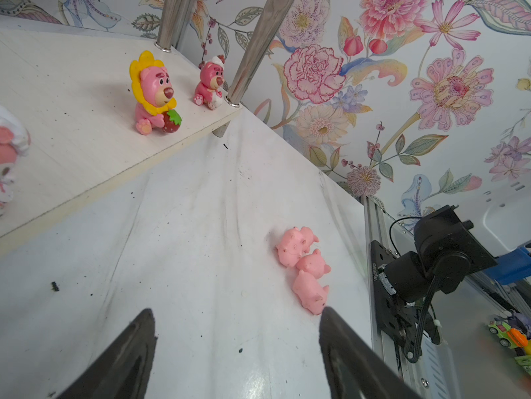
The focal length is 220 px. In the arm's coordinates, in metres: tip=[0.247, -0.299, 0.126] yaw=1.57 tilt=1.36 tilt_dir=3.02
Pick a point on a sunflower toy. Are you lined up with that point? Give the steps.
Sunflower toy: at (154, 93)
Going straight down, the gripper lands at: (159, 387)
Gap right in the image ~ -0.080 m
Gap up in the image ~ 0.177 m
Image right, in the arm's axes = (cos(yaw), sin(yaw)) = (cos(1.57), sin(1.57)) = (0.001, 1.000)
Image up, in the arm's axes = (-sin(yaw), cos(yaw)) = (-1.000, 0.001)
Move = gap right * image right + gap up * image up = -0.080 * (0.001, 1.000) + 0.177 * (-1.000, 0.001) = (-0.177, -0.080) m
Goal = tip + move = (0.247, -0.299) + (-0.177, -0.080) = (0.070, -0.379) m
Length of the move = sqrt((-0.177)**2 + (-0.080)**2) = 0.194 m
Lined up (within 0.02 m)? 0.194 >= 0.02, so no
